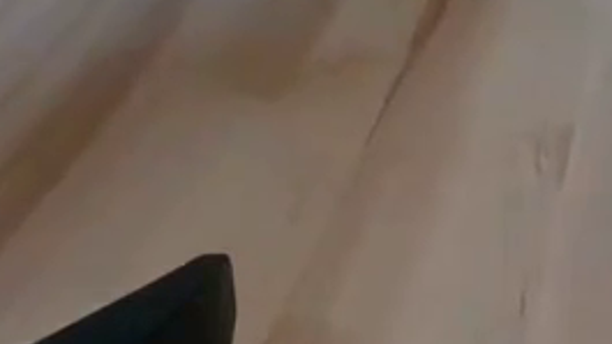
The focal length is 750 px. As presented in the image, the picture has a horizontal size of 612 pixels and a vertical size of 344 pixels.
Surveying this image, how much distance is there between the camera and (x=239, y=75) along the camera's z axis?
37.8cm

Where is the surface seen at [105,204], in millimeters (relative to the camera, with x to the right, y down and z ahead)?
(-82, 13, 324)

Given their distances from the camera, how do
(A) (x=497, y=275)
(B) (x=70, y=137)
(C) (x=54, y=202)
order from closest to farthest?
(A) (x=497, y=275), (C) (x=54, y=202), (B) (x=70, y=137)

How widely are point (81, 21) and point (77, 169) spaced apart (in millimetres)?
103

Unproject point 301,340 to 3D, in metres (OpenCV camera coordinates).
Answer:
(-0.001, 0.063, 0.281)

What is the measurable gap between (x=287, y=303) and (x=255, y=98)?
0.12 meters

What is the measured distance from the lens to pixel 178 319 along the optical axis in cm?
8.8

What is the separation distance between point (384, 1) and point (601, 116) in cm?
13.8

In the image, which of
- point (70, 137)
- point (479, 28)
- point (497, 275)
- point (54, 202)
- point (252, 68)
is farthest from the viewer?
point (479, 28)

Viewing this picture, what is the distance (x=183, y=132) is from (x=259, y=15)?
9.4 centimetres

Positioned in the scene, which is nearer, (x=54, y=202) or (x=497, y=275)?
(x=497, y=275)

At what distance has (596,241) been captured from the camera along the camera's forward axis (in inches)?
12.25

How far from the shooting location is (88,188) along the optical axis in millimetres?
330

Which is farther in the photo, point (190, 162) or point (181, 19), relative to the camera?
point (181, 19)

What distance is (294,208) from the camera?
323 millimetres

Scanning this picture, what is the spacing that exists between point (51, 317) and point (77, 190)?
6.1 centimetres

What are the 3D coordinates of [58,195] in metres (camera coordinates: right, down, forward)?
(-0.101, 0.010, 0.327)

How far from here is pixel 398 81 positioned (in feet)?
1.24

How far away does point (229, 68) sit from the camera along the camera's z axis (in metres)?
0.38

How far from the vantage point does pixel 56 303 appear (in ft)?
0.96

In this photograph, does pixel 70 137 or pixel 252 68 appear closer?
pixel 70 137

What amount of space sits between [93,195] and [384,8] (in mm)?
190

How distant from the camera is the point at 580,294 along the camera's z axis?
29.3 centimetres
